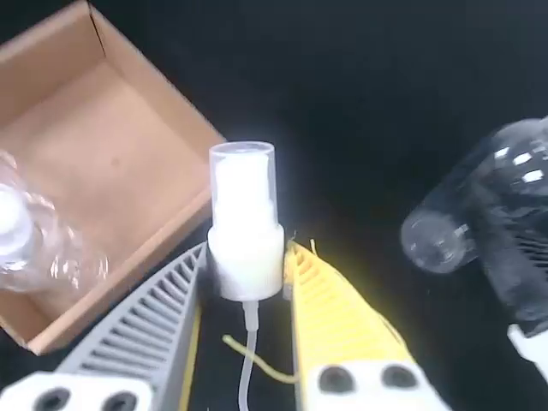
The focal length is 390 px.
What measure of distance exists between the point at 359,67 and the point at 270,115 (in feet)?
0.328

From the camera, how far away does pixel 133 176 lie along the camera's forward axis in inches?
11.77

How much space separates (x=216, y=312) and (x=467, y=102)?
0.293 meters

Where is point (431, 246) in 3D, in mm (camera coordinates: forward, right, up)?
(217, 93, -26)

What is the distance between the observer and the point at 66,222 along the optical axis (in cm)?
28.1

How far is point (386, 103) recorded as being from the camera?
35.1 cm

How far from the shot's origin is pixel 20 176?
11.28 inches

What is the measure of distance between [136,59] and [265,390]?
10.08 inches

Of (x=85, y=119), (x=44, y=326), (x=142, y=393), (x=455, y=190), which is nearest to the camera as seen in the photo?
(x=142, y=393)

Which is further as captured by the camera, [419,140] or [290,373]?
[419,140]

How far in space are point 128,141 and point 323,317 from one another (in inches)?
9.93

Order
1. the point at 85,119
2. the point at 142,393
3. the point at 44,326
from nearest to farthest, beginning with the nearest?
the point at 142,393 → the point at 44,326 → the point at 85,119

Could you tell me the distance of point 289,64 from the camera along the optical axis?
0.352m

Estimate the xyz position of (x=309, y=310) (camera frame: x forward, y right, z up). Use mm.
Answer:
(103, 12, -29)

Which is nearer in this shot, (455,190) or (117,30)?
(455,190)

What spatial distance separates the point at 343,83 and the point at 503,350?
0.253m

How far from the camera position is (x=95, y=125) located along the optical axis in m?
0.307

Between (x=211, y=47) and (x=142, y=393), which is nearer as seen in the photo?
(x=142, y=393)

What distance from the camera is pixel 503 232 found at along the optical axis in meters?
0.183

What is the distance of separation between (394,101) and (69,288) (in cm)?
30.4

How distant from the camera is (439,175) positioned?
0.335m

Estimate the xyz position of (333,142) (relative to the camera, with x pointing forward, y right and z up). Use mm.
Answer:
(333, 58, 49)

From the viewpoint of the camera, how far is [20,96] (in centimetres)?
31.4
